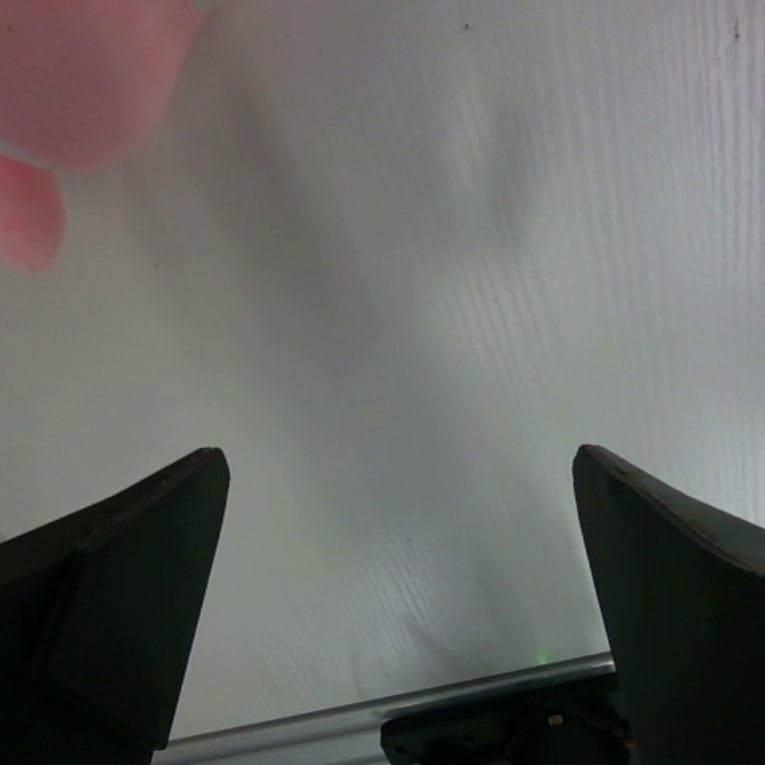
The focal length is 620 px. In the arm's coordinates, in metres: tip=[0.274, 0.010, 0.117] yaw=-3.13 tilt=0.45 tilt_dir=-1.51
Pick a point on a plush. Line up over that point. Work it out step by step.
Plush: at (0, 94)
Going straight down, the gripper lands at: (406, 323)
Offset right in the picture: about -0.088 m
Offset up in the picture: about 0.082 m
Picture right, in the arm's axes = (cos(yaw), sin(yaw)) = (cos(-3.13), sin(-3.13)) = (-1.000, -0.012)
Picture up, in the arm's axes = (-sin(yaw), cos(yaw)) = (0.012, -1.000)
Move = offset right * picture right + offset up * picture up = -0.088 * (-1.000, -0.012) + 0.082 * (0.012, -1.000) = (0.089, -0.081) m
New position = tip + move = (0.274, 0.010) + (0.089, -0.081) = (0.363, -0.071) m
Length of the move = sqrt(0.089^2 + (-0.081)^2) = 0.120 m
Lined up before moving (within 0.02 m)? 0.120 >= 0.02, so no
